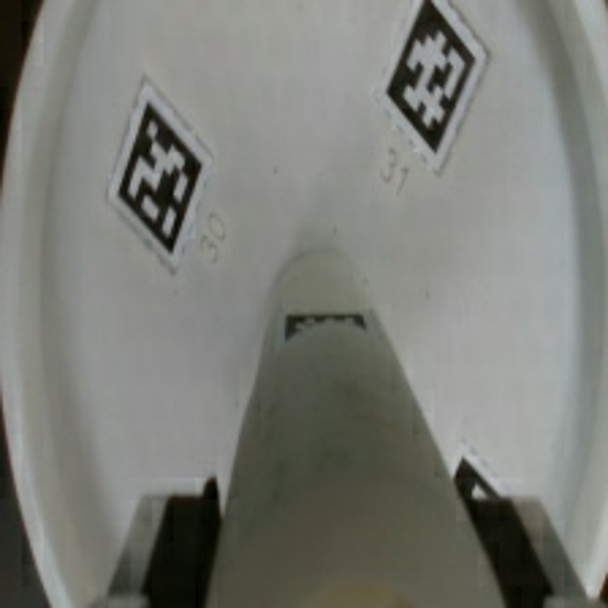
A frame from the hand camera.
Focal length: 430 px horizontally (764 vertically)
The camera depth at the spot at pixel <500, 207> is 14.0 centimeters.
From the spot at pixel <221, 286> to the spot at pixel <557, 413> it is 11.8 centimeters.
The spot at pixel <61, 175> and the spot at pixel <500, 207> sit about 14.1 centimeters from each other.
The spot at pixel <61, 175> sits 13.6 centimeters from the camera.
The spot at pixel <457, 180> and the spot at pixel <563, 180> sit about 3.3 centimeters from each other.
